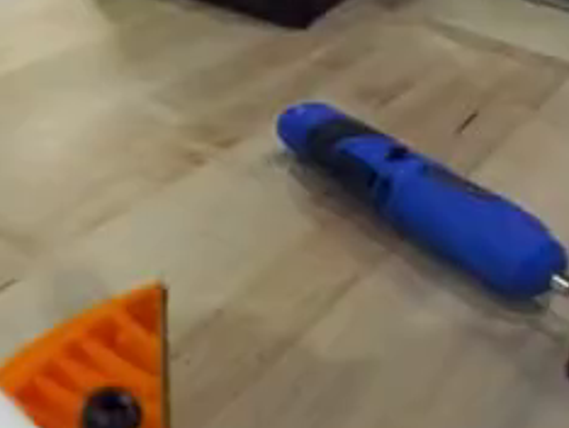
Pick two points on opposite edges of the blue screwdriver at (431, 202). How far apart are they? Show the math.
Real size: about 4.5 cm
Opposite edges: (411, 237), (451, 171)
Apparent size = sqrt((451 - 411)^2 + (237 - 171)^2) = 77 px
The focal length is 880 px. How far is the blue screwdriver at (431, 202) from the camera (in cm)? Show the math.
Distance from the camera = focal length * real size / apparent size = 880 * 4.5 / 77 = 51.4 cm
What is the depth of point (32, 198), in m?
0.532
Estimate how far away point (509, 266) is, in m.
0.473
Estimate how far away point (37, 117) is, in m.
0.613
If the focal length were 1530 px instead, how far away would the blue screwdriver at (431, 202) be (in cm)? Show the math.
Distance from the camera = focal length * real size / apparent size = 1530 * 4.5 / 77 = 89.4 cm
